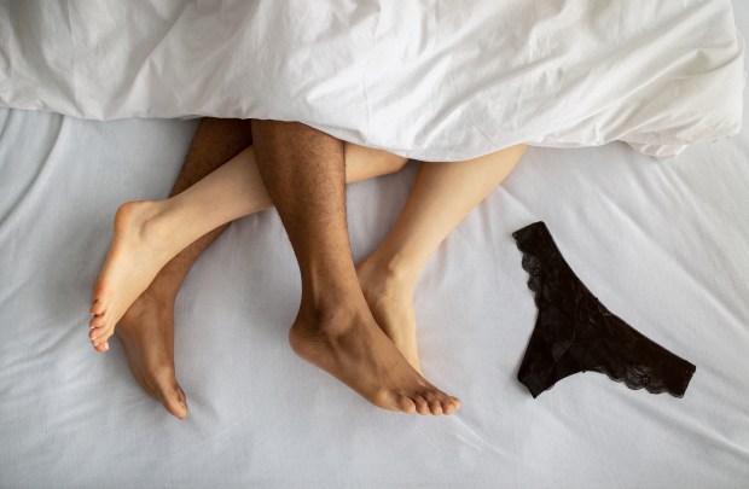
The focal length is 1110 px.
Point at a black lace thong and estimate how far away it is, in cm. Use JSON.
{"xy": [585, 331], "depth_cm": 153.5}
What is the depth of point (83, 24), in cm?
153.4
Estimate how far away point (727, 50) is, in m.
1.50
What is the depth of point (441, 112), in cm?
147.7
